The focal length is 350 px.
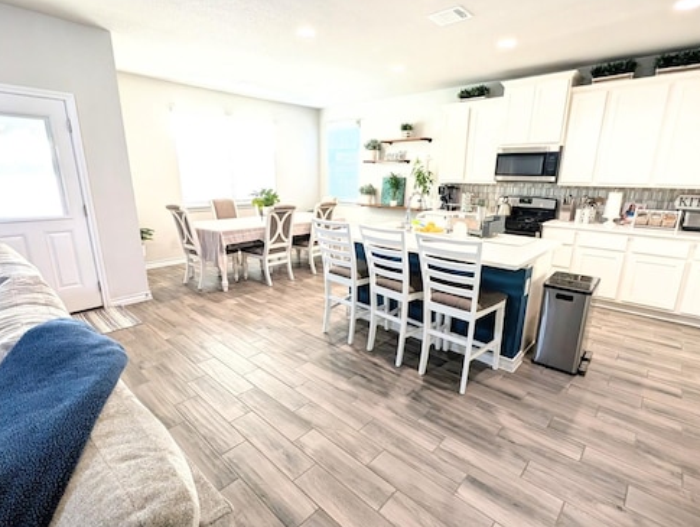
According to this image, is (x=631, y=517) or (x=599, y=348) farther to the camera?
(x=599, y=348)

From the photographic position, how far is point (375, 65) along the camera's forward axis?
403 centimetres

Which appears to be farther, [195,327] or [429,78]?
[429,78]

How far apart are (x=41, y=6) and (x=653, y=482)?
16.9ft

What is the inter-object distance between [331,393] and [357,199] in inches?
186

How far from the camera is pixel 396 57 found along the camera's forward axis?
12.2 feet

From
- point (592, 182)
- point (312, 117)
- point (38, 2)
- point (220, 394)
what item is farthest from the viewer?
point (312, 117)

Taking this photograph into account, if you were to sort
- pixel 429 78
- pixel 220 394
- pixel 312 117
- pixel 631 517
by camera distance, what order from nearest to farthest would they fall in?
pixel 631 517 < pixel 220 394 < pixel 429 78 < pixel 312 117

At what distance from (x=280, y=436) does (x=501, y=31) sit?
11.7 ft

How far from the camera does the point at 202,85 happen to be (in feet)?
17.4

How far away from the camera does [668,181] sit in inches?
131

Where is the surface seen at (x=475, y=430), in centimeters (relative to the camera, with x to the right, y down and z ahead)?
(73, 96, 197)

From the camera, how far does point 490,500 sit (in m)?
1.55

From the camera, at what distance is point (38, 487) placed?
60cm

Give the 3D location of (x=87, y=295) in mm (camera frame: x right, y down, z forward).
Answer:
(-2661, 327, 3631)

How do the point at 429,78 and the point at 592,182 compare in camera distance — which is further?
the point at 429,78

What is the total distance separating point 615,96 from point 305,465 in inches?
173

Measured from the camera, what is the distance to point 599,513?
149cm

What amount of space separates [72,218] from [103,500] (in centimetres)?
372

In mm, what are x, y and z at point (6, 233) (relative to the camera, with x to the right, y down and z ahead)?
(-2979, -261, 3134)

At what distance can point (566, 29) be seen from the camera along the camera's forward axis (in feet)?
9.47

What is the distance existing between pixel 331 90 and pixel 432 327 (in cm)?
414

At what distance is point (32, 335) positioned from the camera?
993 millimetres
